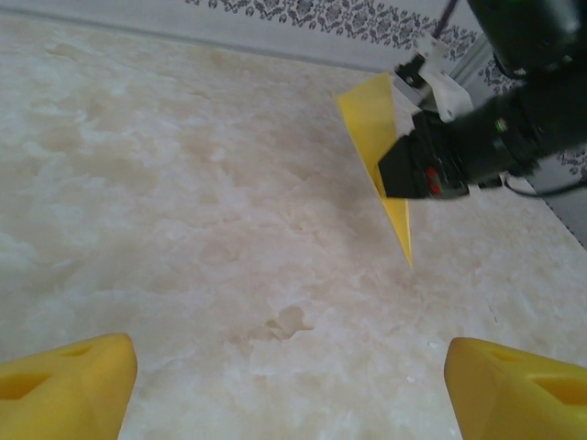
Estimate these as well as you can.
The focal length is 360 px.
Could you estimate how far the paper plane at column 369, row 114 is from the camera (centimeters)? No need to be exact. 36
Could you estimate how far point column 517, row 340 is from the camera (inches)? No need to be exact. 17
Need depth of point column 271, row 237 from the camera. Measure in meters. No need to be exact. 0.37
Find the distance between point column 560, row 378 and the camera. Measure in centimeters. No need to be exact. 7
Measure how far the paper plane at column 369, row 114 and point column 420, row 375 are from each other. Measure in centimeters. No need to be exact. 26
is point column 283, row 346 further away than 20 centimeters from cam yes
